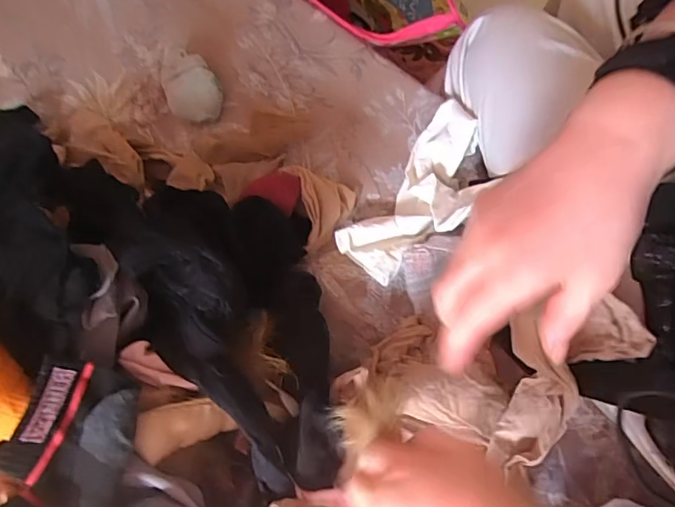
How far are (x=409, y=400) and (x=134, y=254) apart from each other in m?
0.239

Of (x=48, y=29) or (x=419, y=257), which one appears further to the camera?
(x=48, y=29)

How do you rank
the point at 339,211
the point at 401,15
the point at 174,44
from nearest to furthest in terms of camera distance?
the point at 339,211 < the point at 174,44 < the point at 401,15

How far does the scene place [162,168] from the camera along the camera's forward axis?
50.9 centimetres

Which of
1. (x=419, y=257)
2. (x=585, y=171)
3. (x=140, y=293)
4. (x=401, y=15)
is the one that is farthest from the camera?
(x=401, y=15)

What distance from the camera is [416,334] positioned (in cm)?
45.8

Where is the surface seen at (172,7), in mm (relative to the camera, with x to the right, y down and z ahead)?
(-193, -287, 585)

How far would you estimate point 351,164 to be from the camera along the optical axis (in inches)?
20.82

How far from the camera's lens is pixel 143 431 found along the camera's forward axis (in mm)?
338

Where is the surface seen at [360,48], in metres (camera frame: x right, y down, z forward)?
(0.026, -0.233, 0.570)

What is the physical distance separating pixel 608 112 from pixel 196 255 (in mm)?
259

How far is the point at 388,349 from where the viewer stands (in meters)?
0.449

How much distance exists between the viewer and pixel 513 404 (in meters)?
0.399

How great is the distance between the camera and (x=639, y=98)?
0.237 meters

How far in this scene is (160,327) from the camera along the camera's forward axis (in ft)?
1.312

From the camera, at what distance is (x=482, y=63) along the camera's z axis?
1.589 feet

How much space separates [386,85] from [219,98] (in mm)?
185

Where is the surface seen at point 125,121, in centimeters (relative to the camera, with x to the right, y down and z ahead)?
(-23.5, -14.6, 55.6)

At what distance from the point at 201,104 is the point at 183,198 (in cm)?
15.3

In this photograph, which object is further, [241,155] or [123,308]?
[241,155]

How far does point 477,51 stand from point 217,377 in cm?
38.6

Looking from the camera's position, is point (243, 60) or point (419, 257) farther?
point (243, 60)

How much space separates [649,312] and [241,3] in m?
0.535
